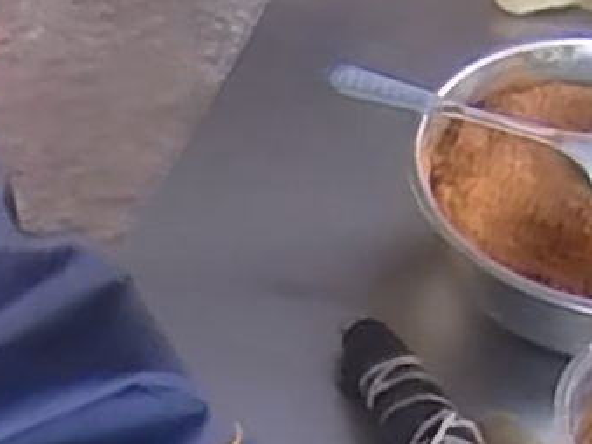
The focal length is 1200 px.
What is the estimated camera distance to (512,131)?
0.563 meters

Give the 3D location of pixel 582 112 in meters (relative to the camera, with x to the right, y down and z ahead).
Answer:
(0.142, -0.054, 0.589)

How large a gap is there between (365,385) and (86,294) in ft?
0.821

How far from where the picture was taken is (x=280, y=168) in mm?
688

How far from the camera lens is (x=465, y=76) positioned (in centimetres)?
57.3

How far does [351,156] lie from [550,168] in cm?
14.1

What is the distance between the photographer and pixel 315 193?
2.229ft

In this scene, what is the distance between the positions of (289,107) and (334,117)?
2.9 cm

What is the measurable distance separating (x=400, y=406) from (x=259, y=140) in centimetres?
24.6

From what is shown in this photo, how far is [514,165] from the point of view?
55.6 cm

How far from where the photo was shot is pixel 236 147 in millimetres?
701

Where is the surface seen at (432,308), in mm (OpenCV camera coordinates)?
(71, 45, 624)

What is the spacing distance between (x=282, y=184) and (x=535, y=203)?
0.589ft

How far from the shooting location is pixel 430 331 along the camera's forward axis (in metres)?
0.629

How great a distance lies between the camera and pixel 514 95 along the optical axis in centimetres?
59.1

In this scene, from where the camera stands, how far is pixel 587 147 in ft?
1.827

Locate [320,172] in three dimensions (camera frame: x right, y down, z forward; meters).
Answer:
(0.014, -0.028, 0.678)
